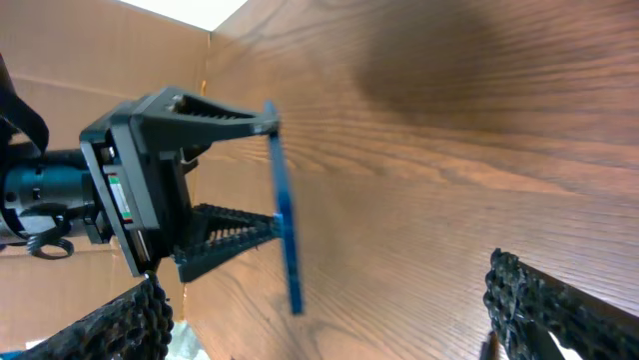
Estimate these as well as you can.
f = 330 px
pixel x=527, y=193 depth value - 232 millimetres
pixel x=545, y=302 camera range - 72 millimetres
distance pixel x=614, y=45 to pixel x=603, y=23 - 17 millimetres
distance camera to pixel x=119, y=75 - 815 millimetres
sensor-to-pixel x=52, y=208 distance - 189 millimetres
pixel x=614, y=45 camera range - 199 millimetres
